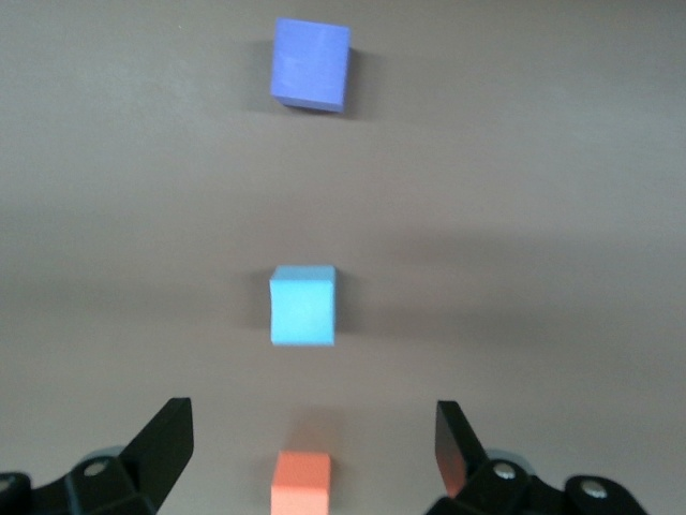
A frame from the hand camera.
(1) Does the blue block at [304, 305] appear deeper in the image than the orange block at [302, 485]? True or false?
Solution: False.
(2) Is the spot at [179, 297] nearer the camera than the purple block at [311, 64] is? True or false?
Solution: False.
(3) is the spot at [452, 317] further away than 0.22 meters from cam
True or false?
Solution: True.
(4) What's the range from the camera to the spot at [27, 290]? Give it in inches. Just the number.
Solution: 18
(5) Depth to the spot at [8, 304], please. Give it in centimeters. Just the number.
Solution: 45
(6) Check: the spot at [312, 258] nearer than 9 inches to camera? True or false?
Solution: False.
